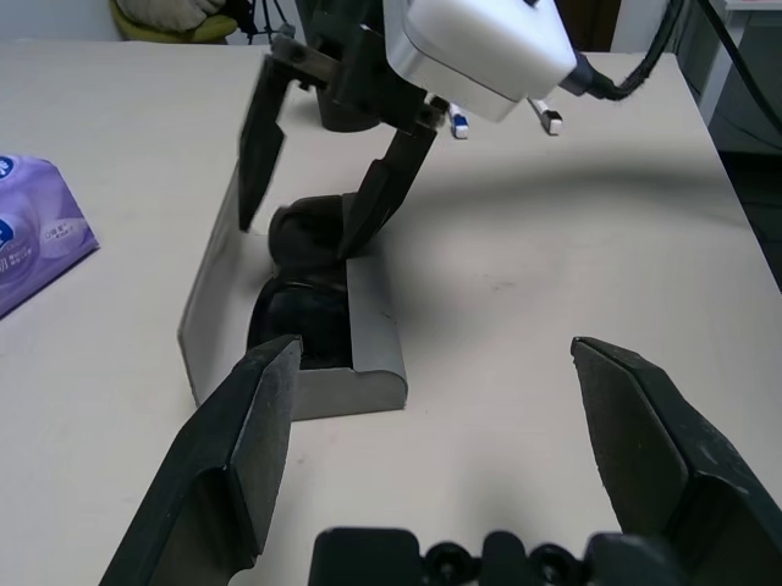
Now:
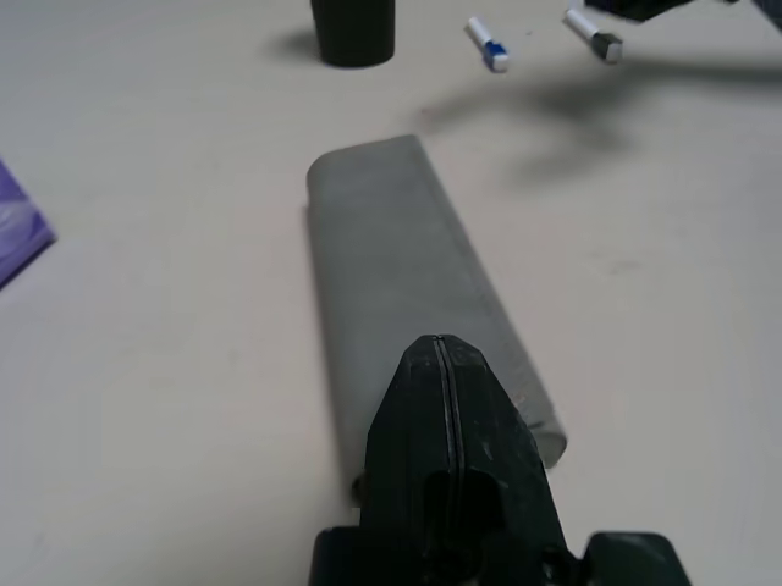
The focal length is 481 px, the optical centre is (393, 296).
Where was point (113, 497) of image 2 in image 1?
[113, 406]
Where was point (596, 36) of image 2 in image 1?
[546, 112]
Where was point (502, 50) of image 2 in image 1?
[465, 122]
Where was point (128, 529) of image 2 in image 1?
[121, 424]
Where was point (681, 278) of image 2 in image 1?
[543, 294]
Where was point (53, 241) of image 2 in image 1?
[97, 248]
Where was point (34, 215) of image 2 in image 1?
[86, 229]
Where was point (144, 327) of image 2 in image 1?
[152, 308]
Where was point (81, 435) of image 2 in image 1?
[98, 370]
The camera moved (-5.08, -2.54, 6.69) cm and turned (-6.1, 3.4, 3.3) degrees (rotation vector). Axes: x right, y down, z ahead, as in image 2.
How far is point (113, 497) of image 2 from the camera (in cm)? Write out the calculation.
In image 1: (113, 406)
Lens distortion: small
With the camera's turn undone = (113, 406) rotated by (6.1, -3.4, -3.3) degrees = (85, 373)
Parallax in y = 373 - 497 = -124 px
Pixels from centre = 373 - 296 = 77 px
Depth = (focal length · move down - pixels from centre · move ahead) / parallax = (481 · (-2.54) - 77 · 6.69) / (-124) = (-1221.74 - 515.13) / (-124) = -1736.87 / (-124) = 14.0 cm
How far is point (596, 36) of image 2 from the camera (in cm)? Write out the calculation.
In image 1: (546, 112)
Lens distortion: small
With the camera's turn undone = (546, 112) rotated by (6.1, -3.4, -3.3) degrees = (509, 46)
Parallax in x = 509 - 596 = -87 px
Pixels from centre = 509 - 393 = 116 px
Depth = (focal length · move right - pixels from centre · move ahead) / parallax = (481 · (-5.08) - 116 · 6.69) / (-87) = (-2443.48 - 776.04) / (-87) = -3219.52 / (-87) = 37.0 cm
